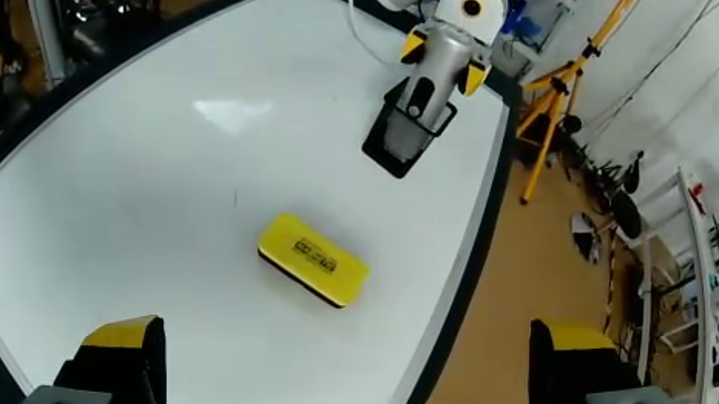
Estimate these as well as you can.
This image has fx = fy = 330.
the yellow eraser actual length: 0.11 m
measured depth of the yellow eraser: 0.31 m
